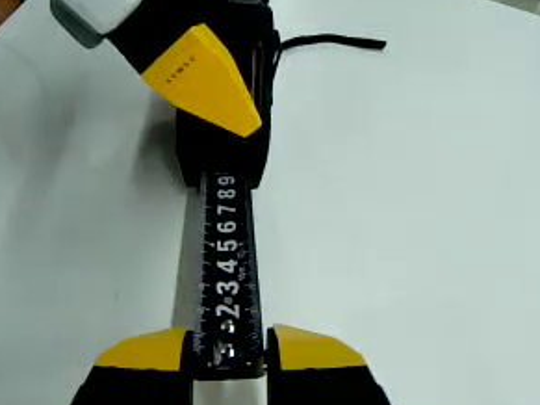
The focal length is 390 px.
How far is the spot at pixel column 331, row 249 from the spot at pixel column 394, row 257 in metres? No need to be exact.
Around 0.03 meters, point to point.

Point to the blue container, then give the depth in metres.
I don't see the blue container anywhere in the frame.

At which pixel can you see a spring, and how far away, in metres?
I can't find the spring in this picture.

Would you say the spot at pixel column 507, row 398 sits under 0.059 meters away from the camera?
No.

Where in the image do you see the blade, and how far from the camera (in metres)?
column 223, row 259, 0.14 meters

